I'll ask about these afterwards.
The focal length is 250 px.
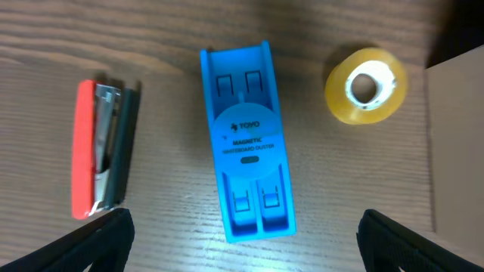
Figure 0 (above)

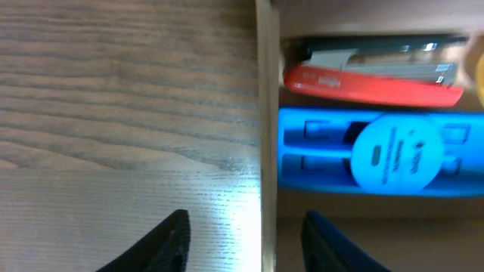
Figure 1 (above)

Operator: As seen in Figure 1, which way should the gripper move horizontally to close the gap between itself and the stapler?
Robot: Right.
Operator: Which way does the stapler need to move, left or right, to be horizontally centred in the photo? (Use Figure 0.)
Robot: Right.
